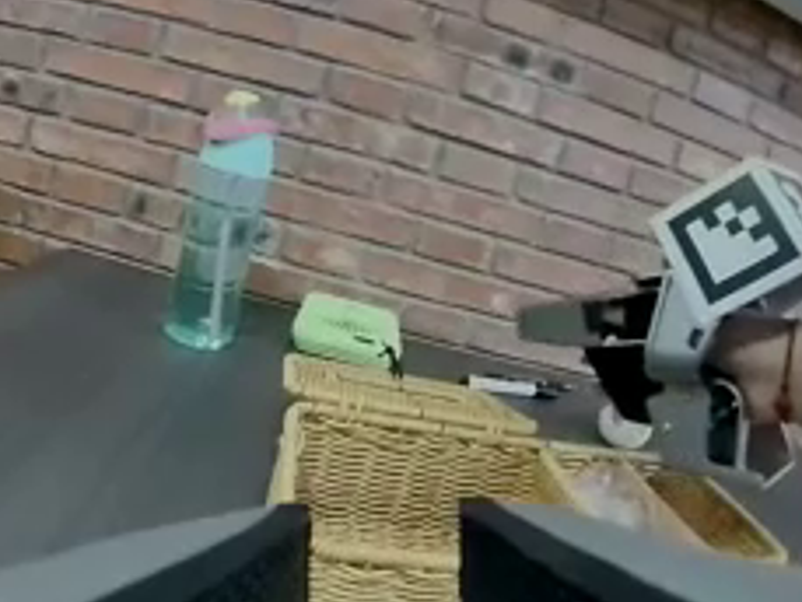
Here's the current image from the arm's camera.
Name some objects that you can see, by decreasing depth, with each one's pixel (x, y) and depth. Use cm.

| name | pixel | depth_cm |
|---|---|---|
| green case | [330, 327] | 64.3 |
| teal water bottle | [239, 134] | 51.5 |
| wicker basket | [698, 512] | 33.3 |

